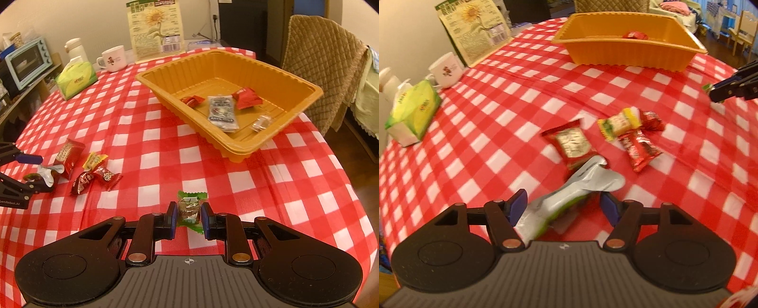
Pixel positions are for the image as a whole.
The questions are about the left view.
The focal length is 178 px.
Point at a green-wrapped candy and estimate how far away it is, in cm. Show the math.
Position in the image: (190, 208)
Edges: (190, 228), (192, 192)
Apparent size = √((192 − 190)² + (228 − 192)²) = 36 px
True size ≈ 3.0 cm
Distance = focal length × true size / apparent size = 178 × 3.0 / 36 = 14.8 cm
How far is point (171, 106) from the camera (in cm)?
27.8
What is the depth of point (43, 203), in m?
0.214
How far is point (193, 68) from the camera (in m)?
0.351
